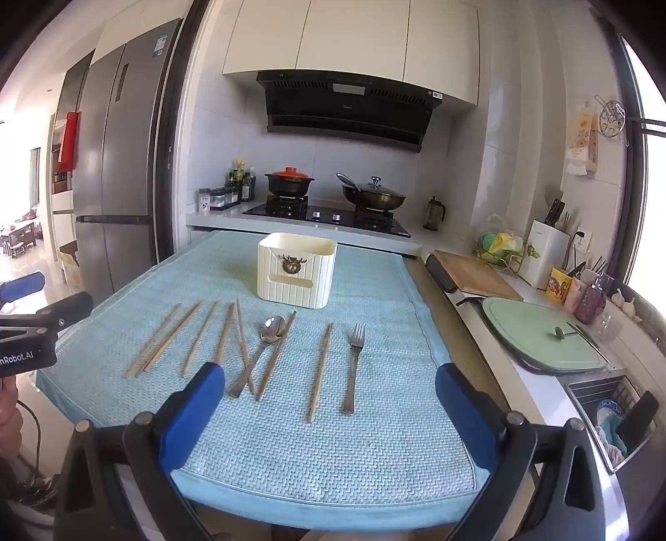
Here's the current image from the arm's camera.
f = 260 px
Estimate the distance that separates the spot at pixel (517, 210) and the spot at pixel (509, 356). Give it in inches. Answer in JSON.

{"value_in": 32.6}

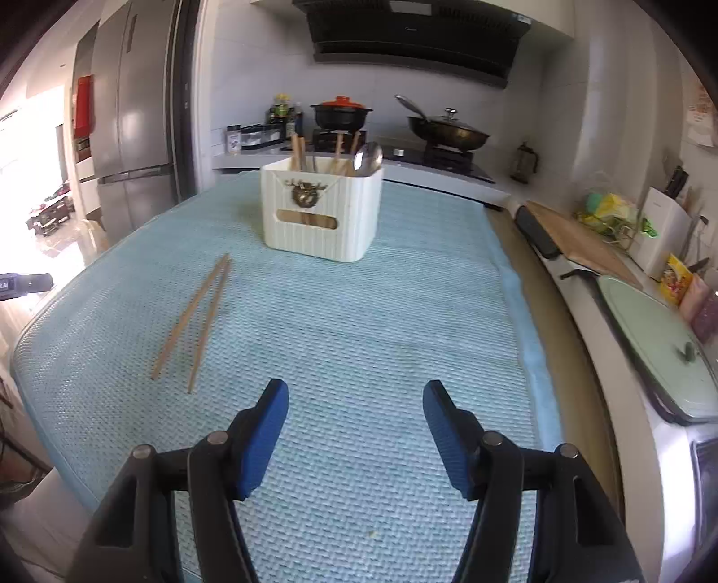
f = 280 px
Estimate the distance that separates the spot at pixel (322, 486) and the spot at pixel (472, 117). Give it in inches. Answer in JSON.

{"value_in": 55.2}

